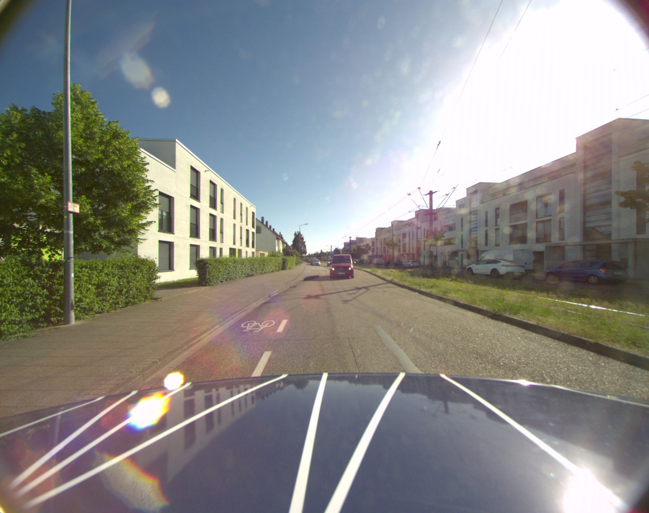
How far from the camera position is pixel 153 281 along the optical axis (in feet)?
25.8

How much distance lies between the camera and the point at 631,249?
1582 centimetres

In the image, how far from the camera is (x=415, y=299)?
8.63 meters

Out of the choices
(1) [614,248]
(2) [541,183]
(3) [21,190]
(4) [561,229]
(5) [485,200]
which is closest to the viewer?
(3) [21,190]

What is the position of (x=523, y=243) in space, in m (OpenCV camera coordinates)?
(23.88, -1.91, 27.47)

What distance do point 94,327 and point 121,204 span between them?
139 inches

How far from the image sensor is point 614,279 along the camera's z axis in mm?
13879

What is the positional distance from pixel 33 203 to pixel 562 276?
84.6ft

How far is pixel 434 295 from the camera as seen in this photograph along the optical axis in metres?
8.57

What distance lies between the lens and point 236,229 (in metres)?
25.7

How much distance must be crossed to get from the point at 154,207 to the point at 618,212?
105 ft

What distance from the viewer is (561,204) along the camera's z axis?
23.3 metres

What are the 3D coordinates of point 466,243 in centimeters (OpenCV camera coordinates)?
(2344, -267, 3796)

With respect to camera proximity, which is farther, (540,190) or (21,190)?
(540,190)

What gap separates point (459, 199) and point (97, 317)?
48828 millimetres

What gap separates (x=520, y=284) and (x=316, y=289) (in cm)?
1177

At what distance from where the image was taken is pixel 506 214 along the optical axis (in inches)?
1180

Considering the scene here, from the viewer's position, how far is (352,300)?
8729mm

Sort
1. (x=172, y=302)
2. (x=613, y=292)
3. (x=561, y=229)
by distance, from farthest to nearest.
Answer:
(x=561, y=229), (x=613, y=292), (x=172, y=302)

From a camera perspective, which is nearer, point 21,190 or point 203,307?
point 21,190

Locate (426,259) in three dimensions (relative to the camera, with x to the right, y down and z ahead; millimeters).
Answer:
(22524, 176, 51109)

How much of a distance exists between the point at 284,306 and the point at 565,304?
30.7 ft
